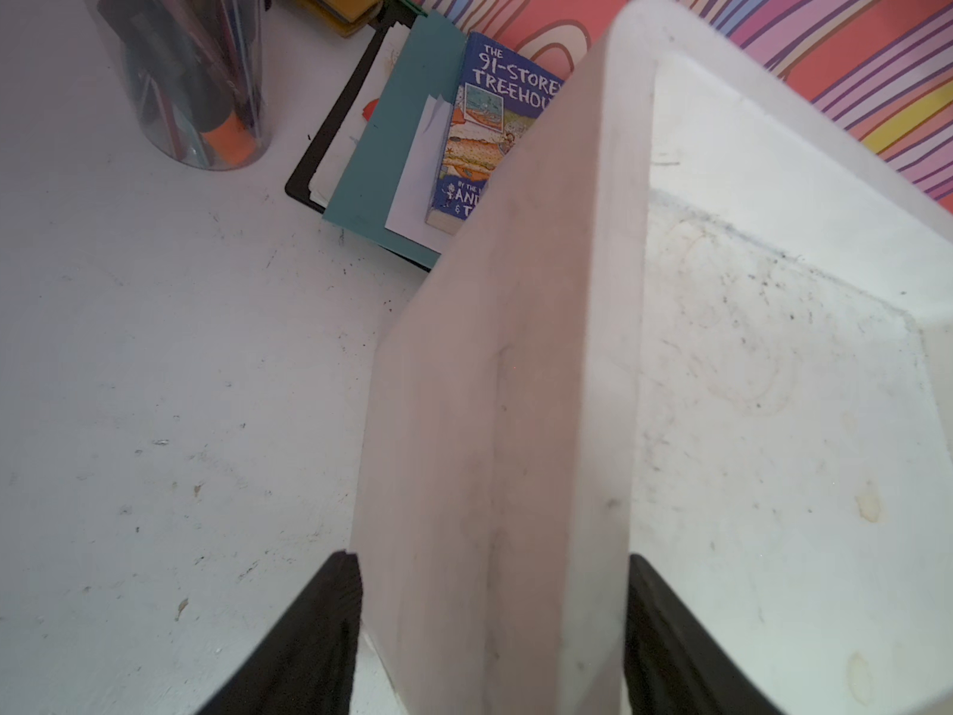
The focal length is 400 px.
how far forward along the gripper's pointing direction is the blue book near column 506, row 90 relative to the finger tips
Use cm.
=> 38.3 centimetres
